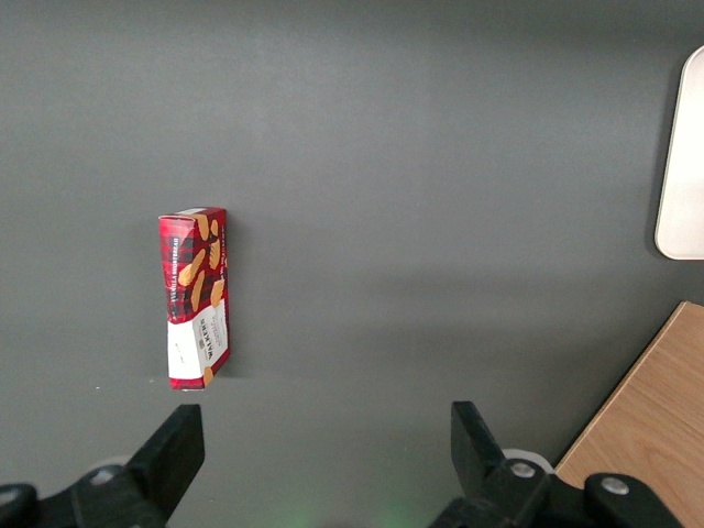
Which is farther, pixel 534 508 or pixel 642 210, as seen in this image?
pixel 642 210

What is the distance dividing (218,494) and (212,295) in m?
0.331

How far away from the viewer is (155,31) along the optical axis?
485mm

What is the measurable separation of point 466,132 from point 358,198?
0.504 ft

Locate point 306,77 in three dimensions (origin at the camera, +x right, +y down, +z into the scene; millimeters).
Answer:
(-57, -225, 498)

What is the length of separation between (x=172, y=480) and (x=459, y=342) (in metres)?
0.502

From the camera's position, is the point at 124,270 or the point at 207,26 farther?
the point at 124,270

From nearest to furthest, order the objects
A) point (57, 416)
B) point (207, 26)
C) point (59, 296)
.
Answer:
point (207, 26), point (59, 296), point (57, 416)

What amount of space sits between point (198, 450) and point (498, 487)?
9.4 cm

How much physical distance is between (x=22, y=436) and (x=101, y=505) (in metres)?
0.691

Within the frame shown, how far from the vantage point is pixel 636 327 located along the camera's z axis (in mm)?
578

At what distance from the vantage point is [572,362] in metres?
0.589

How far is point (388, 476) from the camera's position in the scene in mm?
632

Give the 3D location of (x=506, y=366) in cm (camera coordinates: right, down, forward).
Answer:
(21.0, 13.5, 59.0)

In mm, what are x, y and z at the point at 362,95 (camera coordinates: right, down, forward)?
(9, -206, 503)

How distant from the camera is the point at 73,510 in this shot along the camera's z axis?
9.0 centimetres

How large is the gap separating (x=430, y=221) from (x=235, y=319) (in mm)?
285

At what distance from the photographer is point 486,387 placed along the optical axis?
59.7 cm

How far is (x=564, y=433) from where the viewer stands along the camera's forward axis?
0.617 metres

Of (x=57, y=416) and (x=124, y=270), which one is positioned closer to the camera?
(x=124, y=270)

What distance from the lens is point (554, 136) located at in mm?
518

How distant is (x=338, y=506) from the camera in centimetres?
64.3

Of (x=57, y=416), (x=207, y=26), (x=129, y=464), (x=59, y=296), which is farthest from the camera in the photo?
(x=57, y=416)
